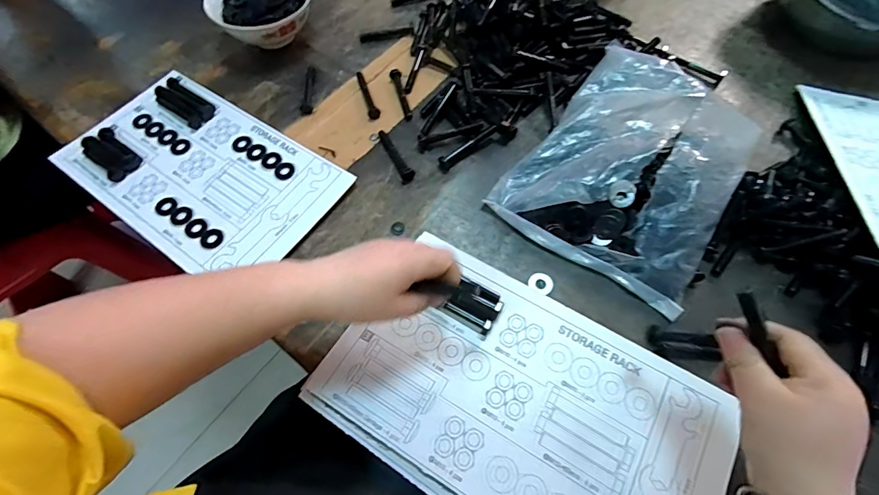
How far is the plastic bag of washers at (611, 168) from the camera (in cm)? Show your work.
Edges: (486, 197), (683, 311)
Actual size ≈ 24.4 cm
Size in the image = sqrt((683 - 486)^2 + (311 - 197)^2) = 228 px
Focal length ≈ 410 px
Depth = focal length * actual size / size in the image = 410 * 24.4 / 228 = 43.9 cm
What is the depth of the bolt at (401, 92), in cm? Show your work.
Edges: (393, 68), (410, 120)
Actual size ≈ 7.0 cm
Size in the image = sqrt((410 - 393)^2 + (120 - 68)^2) = 55 px
Depth = focal length * actual size / size in the image = 410 * 7.0 / 55 = 52.2 cm
